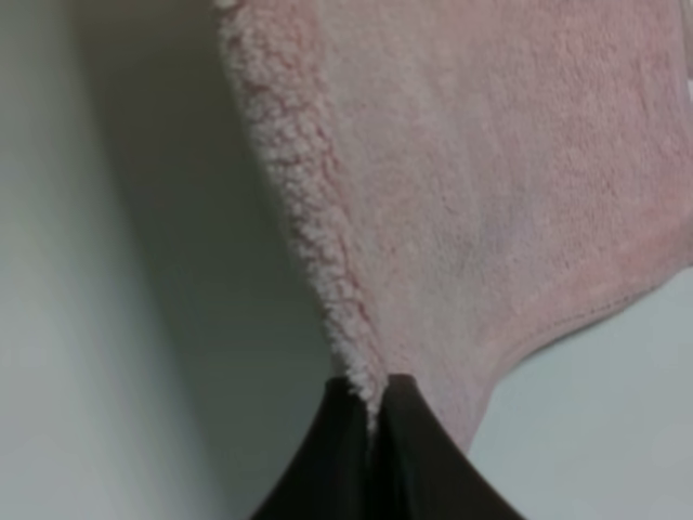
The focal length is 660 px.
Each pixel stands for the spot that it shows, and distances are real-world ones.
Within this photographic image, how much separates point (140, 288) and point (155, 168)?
0.04m

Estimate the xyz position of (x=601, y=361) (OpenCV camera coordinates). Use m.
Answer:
(0.118, 0.046, 0.309)

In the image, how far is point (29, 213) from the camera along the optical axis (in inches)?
9.02

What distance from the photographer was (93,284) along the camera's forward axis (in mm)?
237

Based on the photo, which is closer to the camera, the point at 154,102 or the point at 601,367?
the point at 154,102

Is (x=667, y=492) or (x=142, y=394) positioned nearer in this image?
(x=142, y=394)

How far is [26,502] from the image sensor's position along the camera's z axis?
235 millimetres

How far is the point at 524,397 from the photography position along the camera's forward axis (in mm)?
297

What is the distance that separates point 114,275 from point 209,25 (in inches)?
3.81

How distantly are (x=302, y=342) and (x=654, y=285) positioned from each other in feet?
0.55

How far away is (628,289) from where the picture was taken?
0.30m

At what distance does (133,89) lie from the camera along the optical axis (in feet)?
0.77

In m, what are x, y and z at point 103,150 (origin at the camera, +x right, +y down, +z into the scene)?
(-0.086, -0.040, 0.234)

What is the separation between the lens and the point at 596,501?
312mm

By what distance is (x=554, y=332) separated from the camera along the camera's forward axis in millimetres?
288

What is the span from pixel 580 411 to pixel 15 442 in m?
0.24

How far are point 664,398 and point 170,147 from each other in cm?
25.5

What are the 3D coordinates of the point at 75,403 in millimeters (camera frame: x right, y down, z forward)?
(-98, 50, 238)

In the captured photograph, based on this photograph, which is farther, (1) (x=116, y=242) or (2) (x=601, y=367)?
(2) (x=601, y=367)

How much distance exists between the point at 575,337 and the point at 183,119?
0.20 m

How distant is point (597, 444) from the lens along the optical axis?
0.31m
